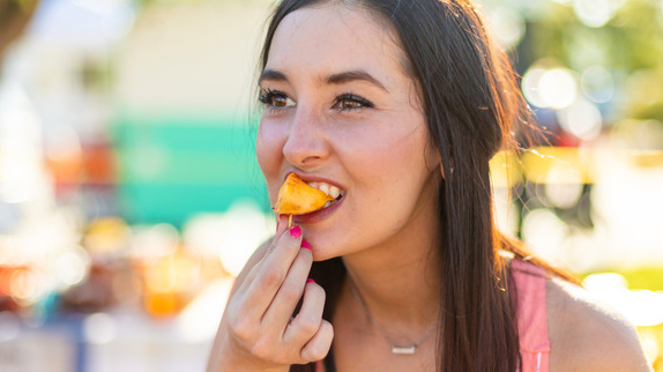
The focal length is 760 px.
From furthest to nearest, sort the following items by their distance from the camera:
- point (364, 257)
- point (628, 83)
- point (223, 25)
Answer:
point (628, 83), point (223, 25), point (364, 257)

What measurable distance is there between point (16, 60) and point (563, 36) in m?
35.9

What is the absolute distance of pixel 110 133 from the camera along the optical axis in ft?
46.1

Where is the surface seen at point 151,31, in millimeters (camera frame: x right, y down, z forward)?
(-3009, -2582, 12777)

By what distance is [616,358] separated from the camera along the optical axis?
1506 mm

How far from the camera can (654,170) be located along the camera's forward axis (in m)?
20.1

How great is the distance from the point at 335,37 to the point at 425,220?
0.49 meters

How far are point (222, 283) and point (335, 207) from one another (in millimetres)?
3198

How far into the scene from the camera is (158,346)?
345 centimetres

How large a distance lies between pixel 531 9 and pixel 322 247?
391 centimetres

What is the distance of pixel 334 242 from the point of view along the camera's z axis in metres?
1.59

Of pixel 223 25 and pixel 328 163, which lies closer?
pixel 328 163

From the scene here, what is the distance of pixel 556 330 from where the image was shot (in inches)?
63.2

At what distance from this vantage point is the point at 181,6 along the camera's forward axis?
40.8 feet

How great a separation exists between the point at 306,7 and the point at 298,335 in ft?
2.29

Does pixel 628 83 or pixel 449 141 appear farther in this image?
pixel 628 83

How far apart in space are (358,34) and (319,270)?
67 centimetres

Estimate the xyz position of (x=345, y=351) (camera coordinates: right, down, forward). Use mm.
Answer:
(36, 411, 1865)

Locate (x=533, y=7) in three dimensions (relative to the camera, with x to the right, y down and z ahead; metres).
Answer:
(1.32, -1.17, 5.00)

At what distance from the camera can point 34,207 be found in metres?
10.7

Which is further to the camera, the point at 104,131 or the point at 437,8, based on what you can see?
the point at 104,131

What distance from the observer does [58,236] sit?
9.26 metres

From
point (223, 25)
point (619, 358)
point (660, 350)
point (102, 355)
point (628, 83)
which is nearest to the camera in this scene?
point (619, 358)
